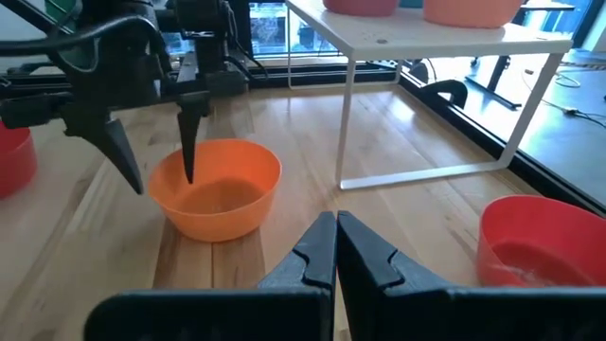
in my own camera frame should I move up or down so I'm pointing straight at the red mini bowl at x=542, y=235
down
